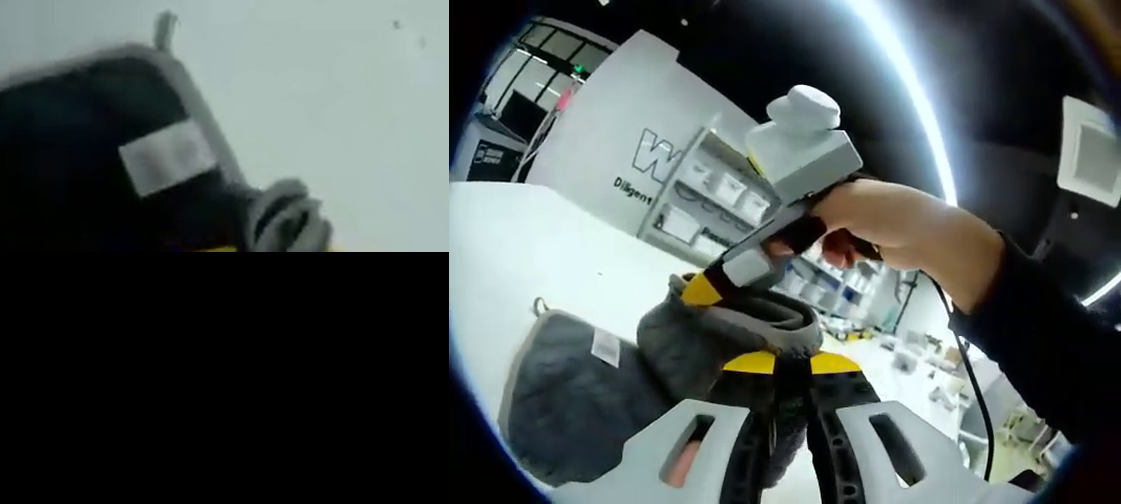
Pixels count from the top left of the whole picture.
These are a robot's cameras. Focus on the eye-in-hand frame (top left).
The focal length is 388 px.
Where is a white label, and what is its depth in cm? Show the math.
Position in the image: (167, 161)
Endpoints: (157, 130), (180, 186)
Size in the image = √((180 − 157)² + (186 − 130)²) = 61 px
Real size ≈ 3.3 cm
Distance from the camera = focal length × real size / size in the image = 388 × 3.3 / 61 = 21.0 cm
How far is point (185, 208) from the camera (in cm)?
19.8
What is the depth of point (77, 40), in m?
0.251
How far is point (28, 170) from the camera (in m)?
0.178
